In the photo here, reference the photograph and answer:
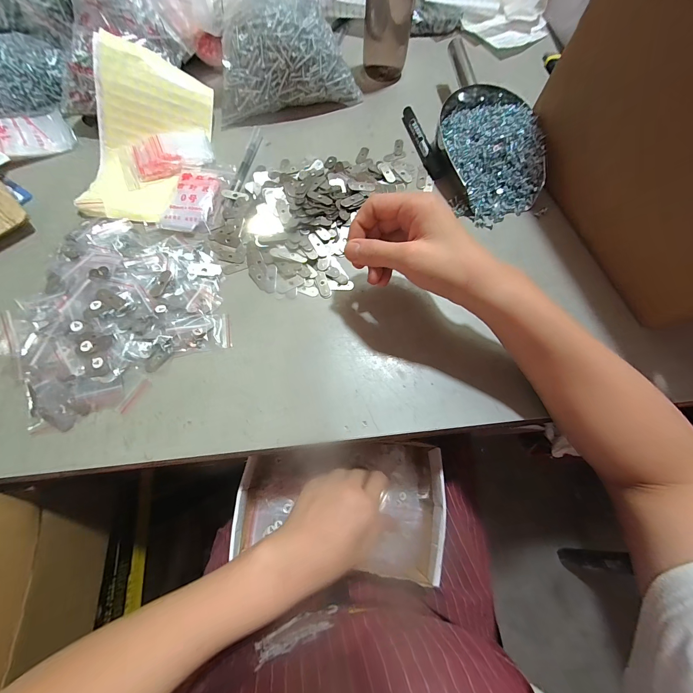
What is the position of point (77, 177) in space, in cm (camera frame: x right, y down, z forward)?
(-35.4, -22.3, 39.0)

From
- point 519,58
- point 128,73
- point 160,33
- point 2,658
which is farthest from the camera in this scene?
point 519,58

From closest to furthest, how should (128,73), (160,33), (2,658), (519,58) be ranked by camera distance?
(2,658) < (128,73) < (160,33) < (519,58)

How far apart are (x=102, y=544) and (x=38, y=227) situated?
404mm

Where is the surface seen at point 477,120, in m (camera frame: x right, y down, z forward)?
(0.169, -0.292, 0.382)

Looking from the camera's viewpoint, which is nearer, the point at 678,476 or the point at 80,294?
the point at 678,476

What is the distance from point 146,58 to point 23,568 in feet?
1.888

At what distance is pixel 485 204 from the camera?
375 mm

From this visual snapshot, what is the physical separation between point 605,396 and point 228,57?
566mm

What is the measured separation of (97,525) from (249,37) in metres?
0.649

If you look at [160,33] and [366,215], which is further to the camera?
[160,33]

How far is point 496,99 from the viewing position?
0.395 m

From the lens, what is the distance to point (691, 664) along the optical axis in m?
0.166

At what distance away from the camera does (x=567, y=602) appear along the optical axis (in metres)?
0.867

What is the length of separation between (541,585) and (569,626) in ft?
0.321

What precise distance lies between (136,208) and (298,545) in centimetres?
41.8

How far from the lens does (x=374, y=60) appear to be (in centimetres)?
43.6

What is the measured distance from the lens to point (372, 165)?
1.318 ft

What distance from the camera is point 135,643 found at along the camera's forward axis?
226mm

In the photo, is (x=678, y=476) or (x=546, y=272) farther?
(x=546, y=272)

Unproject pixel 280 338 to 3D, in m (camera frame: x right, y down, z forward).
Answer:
(-0.068, -0.008, 0.307)

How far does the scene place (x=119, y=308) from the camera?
0.290 meters

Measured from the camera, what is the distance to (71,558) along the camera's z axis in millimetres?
339
